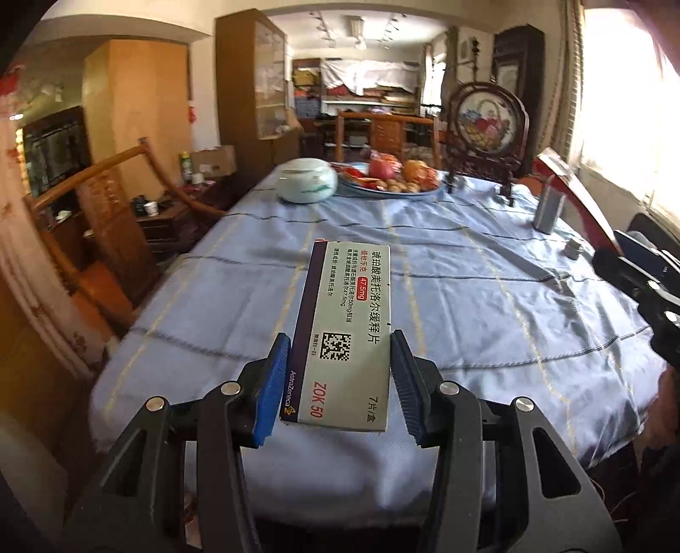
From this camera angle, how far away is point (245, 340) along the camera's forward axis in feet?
0.860

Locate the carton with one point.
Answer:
(574, 200)

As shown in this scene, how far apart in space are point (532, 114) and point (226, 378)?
2016 mm

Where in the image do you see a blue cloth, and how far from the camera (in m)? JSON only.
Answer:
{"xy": [446, 264], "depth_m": 0.385}

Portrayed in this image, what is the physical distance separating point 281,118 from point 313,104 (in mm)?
1708

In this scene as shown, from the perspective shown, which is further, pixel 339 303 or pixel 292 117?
pixel 292 117

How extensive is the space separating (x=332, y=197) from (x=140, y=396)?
21.64 inches

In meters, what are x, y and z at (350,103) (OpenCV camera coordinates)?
(0.192, -3.045, 4.011)

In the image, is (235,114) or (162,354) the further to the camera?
(235,114)

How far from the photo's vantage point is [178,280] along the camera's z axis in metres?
0.325

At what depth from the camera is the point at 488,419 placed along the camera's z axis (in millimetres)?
63

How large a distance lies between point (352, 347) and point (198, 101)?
9.229 ft

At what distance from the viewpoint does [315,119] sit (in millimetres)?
3723

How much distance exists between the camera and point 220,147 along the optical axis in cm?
196.1

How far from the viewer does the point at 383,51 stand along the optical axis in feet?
10.971

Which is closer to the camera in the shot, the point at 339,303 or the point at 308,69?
the point at 339,303

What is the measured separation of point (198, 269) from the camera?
35.0 cm

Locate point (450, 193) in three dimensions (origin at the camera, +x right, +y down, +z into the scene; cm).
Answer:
(31.3, -22.3, 66.9)

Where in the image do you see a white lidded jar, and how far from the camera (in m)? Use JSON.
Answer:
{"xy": [306, 179], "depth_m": 0.530}

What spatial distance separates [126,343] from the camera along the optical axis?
0.734ft
